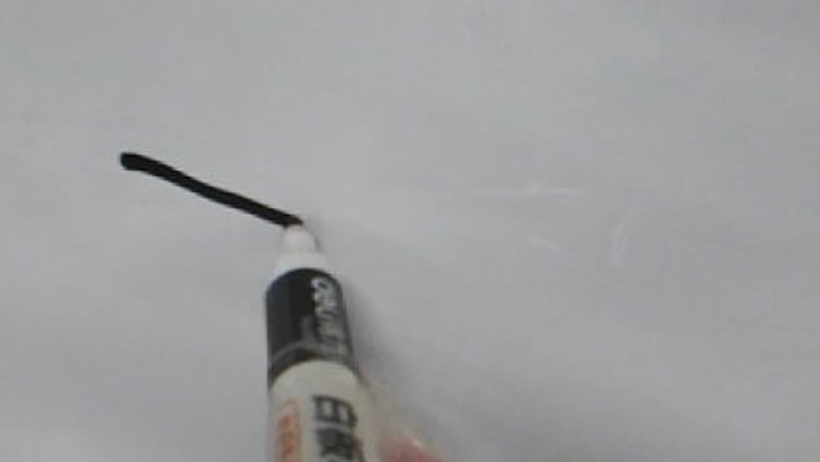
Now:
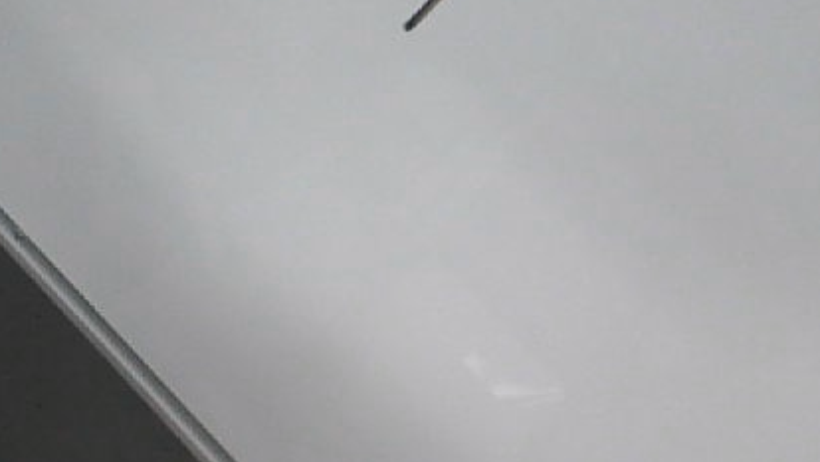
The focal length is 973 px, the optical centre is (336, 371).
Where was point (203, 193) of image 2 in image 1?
out of view
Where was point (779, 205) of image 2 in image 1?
out of view
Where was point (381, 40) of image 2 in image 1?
out of view
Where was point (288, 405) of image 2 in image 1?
out of view
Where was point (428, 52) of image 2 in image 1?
out of view
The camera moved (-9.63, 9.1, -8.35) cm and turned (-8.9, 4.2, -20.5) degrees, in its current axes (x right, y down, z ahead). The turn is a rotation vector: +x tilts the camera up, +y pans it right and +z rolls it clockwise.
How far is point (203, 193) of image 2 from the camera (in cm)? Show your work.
Match in image 1: out of view, so can't triangulate
Depth by eye ≈ 41.7 cm
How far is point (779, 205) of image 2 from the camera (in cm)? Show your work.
Match in image 1: out of view, so can't triangulate
Depth by eye ≈ 29.1 cm
